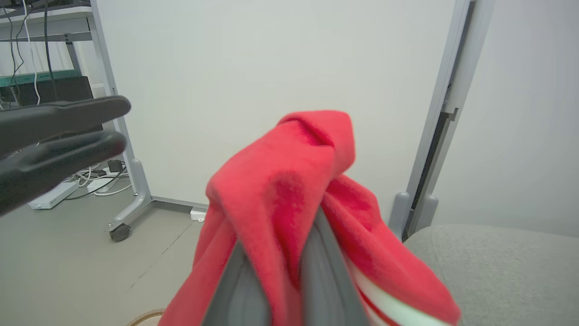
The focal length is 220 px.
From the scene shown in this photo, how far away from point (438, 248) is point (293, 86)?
19.06 inches

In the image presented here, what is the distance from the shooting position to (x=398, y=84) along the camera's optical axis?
54.4 cm

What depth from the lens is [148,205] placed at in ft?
3.156

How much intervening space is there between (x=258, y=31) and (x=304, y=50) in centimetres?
12.7

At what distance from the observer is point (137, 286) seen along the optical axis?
24.65 inches

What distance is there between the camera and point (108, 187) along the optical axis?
109.0 centimetres

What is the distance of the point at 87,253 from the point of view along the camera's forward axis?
2.380 ft

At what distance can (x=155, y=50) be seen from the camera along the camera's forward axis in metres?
0.641

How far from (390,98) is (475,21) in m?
0.233

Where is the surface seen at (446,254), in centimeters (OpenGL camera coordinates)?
(24.5, -14.2, -33.2)

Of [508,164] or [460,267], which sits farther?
[508,164]

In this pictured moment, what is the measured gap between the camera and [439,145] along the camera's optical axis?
0.586 meters

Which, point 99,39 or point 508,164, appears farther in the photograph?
point 99,39

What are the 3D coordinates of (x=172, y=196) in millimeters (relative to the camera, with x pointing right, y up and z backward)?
(-460, -137, -881)

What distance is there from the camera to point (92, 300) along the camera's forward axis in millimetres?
582

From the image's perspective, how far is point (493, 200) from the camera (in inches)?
24.11

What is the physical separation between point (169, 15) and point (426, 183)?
86.7cm

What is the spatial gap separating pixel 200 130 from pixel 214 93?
0.138 metres

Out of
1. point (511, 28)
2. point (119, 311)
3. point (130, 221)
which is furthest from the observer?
point (130, 221)

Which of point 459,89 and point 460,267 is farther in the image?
point 459,89

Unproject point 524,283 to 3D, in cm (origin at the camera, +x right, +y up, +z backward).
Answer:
(30.1, -15.3, -26.0)

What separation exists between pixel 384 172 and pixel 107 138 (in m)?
0.657

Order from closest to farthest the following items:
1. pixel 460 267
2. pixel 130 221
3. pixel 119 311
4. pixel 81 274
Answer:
pixel 460 267 < pixel 119 311 < pixel 81 274 < pixel 130 221
